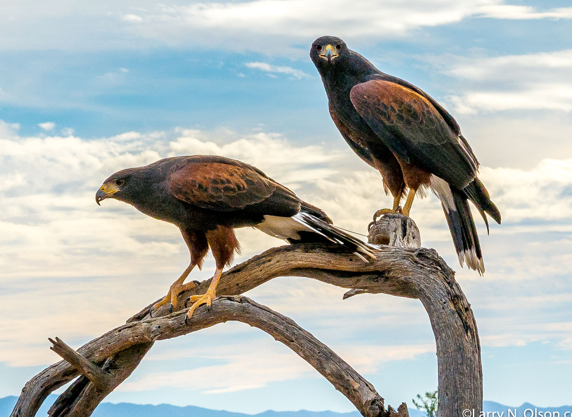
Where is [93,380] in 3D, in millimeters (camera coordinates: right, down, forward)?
(-1540, 1374, 9945)

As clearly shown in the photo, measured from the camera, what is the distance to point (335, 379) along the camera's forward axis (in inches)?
348

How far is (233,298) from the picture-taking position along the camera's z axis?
364 inches

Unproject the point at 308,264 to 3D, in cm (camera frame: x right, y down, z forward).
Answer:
(18, 45, 982)

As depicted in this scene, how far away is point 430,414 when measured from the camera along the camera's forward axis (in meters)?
16.6

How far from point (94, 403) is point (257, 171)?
2.44m

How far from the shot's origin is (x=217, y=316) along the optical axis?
9.25 meters

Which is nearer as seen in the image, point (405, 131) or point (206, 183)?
point (206, 183)

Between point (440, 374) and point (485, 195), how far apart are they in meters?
2.18

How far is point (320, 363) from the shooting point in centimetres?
897

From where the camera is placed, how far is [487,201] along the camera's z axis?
11077mm

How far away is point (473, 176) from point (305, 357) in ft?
9.00

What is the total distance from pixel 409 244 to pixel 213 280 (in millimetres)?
2234

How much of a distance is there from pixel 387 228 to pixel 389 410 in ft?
10.7

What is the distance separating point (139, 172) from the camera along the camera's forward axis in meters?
9.29

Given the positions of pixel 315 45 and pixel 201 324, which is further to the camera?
pixel 315 45

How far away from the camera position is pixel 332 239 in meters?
9.79

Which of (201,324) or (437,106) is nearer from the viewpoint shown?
(201,324)

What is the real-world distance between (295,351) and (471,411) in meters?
1.36

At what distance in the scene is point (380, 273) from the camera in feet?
33.2

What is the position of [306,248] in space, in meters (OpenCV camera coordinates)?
(0.16, 0.32, 9.92)
